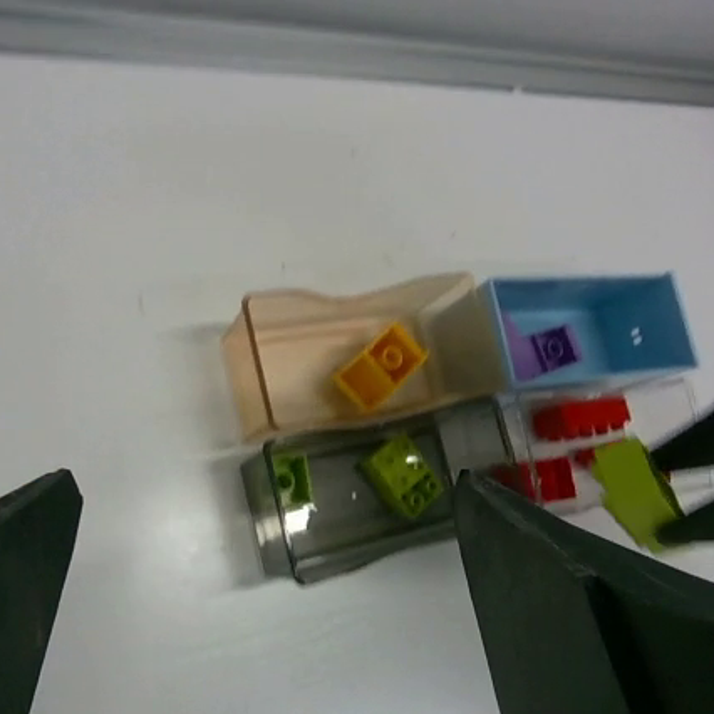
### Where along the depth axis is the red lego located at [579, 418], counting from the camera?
Approximately 47.1 centimetres.

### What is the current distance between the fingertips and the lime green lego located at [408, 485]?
Distance is 28.8 centimetres.

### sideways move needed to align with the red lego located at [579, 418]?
21.4 centimetres right to line up with the red lego located at [579, 418].

